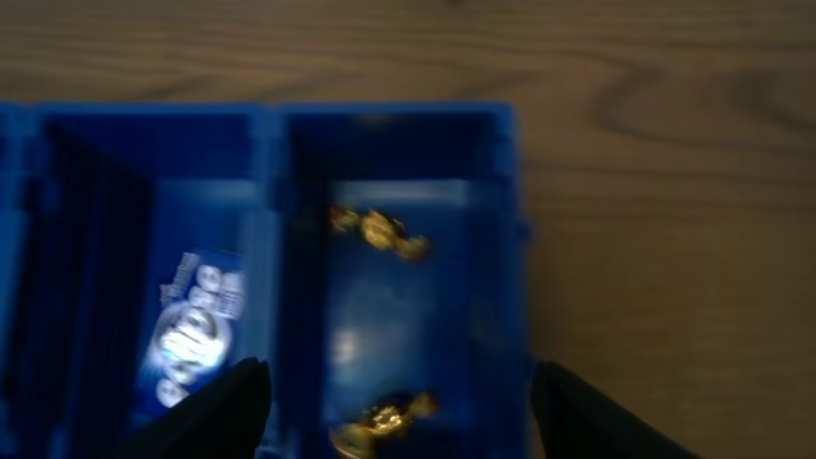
how far forward must the claw go to be level with the blue plastic three-compartment tray at pixel <140, 182> -> 14.3 cm
How far laterally do the gripper fingers have to travel to be aligned with the blue plastic three-compartment tray at pixel <140, 182>? -> left: 15.2 cm
